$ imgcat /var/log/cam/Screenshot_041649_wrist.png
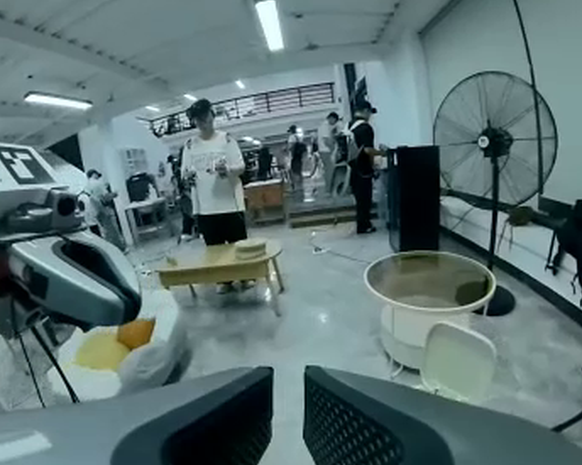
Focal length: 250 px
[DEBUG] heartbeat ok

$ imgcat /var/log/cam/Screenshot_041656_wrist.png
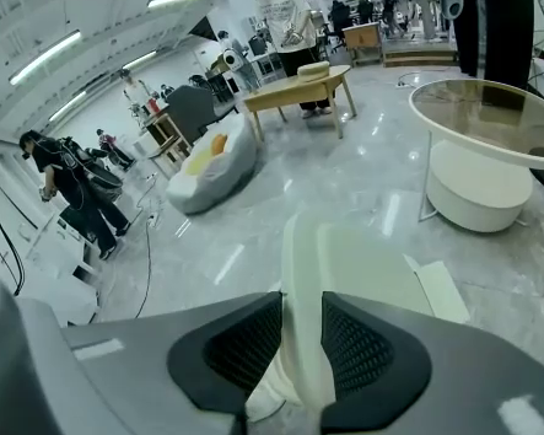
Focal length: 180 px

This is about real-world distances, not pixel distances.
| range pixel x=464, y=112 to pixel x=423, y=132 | 0.5 m |
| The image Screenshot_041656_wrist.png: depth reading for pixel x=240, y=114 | 1.3 m |
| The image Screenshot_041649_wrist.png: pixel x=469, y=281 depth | 1.2 m |
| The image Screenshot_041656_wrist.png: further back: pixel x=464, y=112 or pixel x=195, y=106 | Pixel x=195, y=106 |
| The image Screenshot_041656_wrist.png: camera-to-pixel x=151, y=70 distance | 4.6 m |
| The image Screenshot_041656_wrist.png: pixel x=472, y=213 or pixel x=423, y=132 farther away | Pixel x=423, y=132 |
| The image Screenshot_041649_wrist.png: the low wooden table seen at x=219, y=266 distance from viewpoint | 1.7 m |
